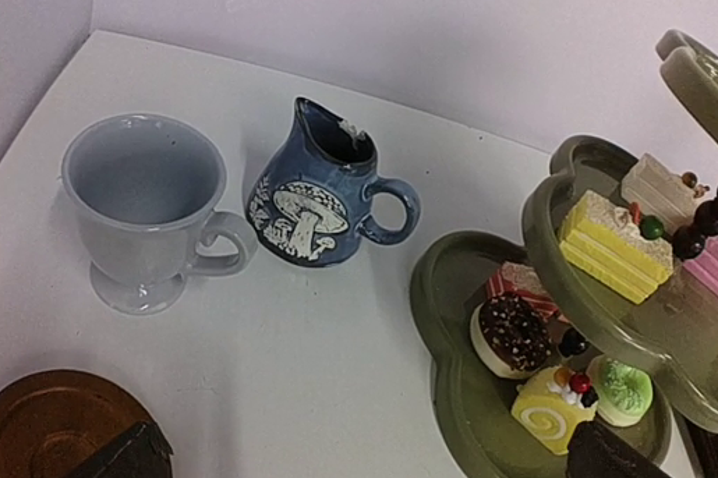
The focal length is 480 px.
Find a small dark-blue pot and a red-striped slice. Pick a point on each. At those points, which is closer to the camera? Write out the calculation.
Small dark-blue pot: pixel (321, 190), depth ≈ 31.3 cm
Red-striped slice: pixel (522, 284), depth ≈ 37.5 cm
Depths: 31.3 < 37.5
Closer: small dark-blue pot
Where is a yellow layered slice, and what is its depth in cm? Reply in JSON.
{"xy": [614, 241], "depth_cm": 22.6}
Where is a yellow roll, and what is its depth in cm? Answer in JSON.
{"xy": [555, 404], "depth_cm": 28.9}
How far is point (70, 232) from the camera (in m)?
0.282
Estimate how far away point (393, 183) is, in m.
0.322
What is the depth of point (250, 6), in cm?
48.1
